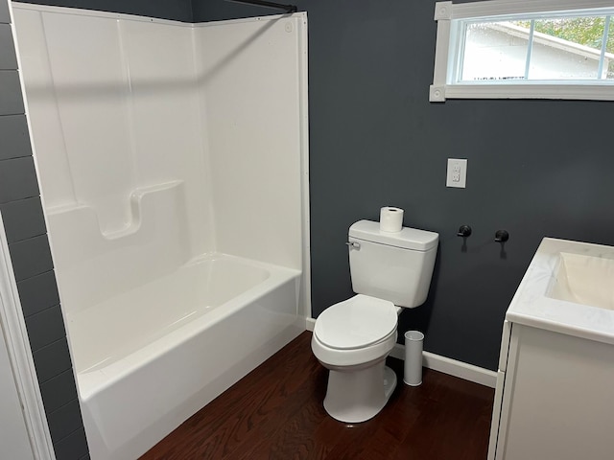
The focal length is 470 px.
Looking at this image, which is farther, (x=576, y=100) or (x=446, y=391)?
(x=446, y=391)

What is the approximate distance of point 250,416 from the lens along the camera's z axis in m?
2.12

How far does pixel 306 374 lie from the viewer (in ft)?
7.90

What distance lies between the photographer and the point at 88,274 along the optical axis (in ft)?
7.66

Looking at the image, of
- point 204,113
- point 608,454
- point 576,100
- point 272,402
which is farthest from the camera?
point 204,113

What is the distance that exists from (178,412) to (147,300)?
0.76 meters

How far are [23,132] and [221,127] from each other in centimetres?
150

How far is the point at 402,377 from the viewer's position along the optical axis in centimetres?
238

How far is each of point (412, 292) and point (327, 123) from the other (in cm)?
93

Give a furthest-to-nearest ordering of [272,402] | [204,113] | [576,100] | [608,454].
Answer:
[204,113]
[272,402]
[576,100]
[608,454]

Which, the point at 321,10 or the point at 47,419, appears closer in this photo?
the point at 47,419

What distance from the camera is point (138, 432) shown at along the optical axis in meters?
1.86

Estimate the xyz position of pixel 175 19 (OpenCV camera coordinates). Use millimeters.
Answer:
(-715, -1141, 2570)

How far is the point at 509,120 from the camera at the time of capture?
6.31ft

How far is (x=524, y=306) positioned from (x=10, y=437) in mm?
1556

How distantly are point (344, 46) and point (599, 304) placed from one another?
59.7 inches

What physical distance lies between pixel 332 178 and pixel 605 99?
4.01 feet

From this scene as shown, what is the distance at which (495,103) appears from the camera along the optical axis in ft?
6.35

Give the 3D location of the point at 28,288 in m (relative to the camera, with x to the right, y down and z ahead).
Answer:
(-0.80, 0.17, 1.37)

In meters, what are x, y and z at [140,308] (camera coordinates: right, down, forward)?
(-0.90, 0.42, 2.57)

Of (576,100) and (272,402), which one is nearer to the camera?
(576,100)

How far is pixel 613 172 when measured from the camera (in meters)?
1.77

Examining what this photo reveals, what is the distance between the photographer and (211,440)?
1.98 meters
